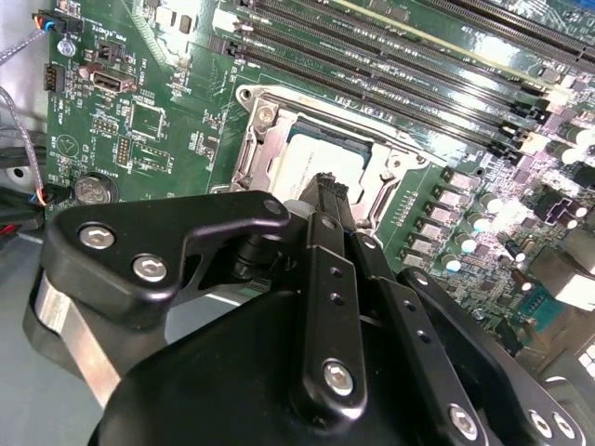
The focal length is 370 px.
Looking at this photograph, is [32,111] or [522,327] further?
[522,327]

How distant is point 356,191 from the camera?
0.633ft

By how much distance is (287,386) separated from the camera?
6.7 cm

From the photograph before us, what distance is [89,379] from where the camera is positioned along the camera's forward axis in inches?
2.74

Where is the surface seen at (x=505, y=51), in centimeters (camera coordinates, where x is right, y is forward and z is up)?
(9.4, 16.4, 7.6)

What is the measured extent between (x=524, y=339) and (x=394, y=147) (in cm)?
14.2

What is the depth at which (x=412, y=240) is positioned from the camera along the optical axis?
20.6 cm

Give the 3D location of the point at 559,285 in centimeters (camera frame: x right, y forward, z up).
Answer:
(13.7, 19.0, -3.4)

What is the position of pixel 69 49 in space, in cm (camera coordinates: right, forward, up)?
(-10.8, 17.4, 8.1)

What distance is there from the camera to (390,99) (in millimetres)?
174

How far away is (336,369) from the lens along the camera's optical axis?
0.067 meters

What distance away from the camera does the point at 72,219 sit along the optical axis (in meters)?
0.075

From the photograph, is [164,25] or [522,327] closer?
[164,25]

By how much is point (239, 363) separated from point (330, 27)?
148mm

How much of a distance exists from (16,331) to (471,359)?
19.0cm

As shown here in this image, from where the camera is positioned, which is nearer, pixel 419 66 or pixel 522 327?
pixel 419 66

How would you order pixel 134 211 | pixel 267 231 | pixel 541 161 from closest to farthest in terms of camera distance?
pixel 134 211, pixel 267 231, pixel 541 161

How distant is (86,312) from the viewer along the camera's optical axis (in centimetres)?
7.1

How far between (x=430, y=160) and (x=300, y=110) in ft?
0.234

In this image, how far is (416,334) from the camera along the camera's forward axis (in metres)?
0.085

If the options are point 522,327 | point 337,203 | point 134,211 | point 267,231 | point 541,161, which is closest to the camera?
point 134,211

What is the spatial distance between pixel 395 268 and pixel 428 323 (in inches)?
5.12

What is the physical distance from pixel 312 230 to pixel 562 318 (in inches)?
7.25
